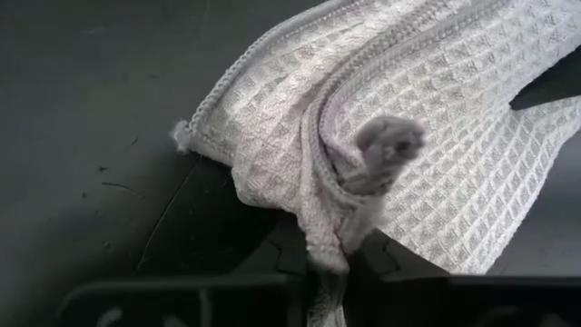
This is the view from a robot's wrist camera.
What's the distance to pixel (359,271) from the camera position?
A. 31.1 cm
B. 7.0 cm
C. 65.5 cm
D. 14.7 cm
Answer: B. 7.0 cm
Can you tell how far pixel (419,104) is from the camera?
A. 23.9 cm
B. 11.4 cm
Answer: B. 11.4 cm
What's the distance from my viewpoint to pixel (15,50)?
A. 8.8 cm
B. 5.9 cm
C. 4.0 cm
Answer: A. 8.8 cm
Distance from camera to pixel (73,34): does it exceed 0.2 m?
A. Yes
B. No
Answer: B. No
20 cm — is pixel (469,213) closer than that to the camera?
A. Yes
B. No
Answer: A. Yes
